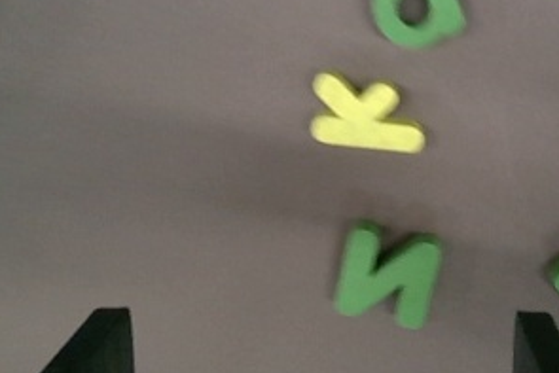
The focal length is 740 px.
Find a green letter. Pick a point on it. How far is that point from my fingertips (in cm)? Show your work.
Where the fingertips would meet: pixel (321, 359), depth ≈ 16.4 cm
Green letter: pixel (410, 267), depth ≈ 23.7 cm
Forward = object depth − fingertip depth = 23.7 − 16.4 = 7.3 cm
Right of the fingertips ≈ 2.4 cm
Down from the fingertips ≈ -0.2 cm
Distance = √(forward² + right² + down²) = √(7.3² + 2.4² + (-0.2)²) = 7.7 cm
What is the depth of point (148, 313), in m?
0.254
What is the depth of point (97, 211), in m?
0.245
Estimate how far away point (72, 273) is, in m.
0.252
